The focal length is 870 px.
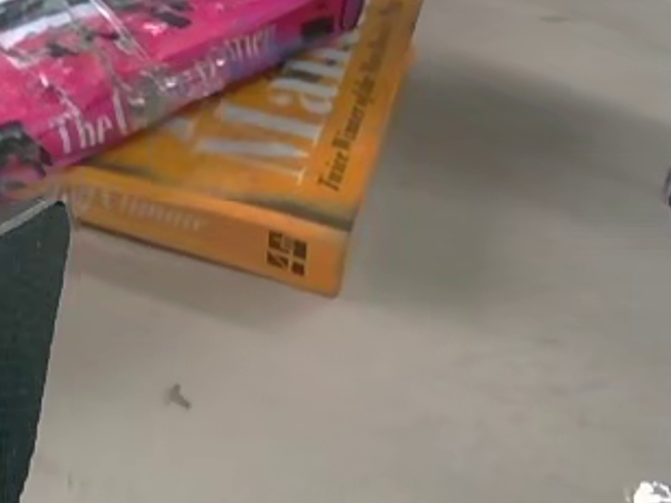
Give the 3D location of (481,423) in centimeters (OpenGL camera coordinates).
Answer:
(3.7, -4.3, -22.8)

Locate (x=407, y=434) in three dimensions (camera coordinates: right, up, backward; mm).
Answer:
(18, -45, -222)

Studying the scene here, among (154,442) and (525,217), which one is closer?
(154,442)

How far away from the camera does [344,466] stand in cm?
21.2

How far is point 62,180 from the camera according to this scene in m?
0.246

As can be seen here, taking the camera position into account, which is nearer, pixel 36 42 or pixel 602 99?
pixel 36 42

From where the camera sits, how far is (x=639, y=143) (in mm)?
330

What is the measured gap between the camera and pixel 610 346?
0.253 m

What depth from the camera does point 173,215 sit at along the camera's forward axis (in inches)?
9.54

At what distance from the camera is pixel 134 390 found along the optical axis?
0.217 metres

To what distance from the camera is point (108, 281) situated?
0.241 m

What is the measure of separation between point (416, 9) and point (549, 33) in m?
0.094

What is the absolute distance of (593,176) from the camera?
0.310 metres

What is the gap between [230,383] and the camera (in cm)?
22.3

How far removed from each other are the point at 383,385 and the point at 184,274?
0.064m

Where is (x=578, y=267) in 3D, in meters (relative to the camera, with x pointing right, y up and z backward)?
(0.075, -0.005, -0.275)

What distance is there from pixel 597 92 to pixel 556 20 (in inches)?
2.28

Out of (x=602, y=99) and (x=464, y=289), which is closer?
(x=464, y=289)

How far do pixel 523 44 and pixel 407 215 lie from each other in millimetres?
132

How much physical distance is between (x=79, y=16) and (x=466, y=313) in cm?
14.1

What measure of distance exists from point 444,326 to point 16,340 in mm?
177
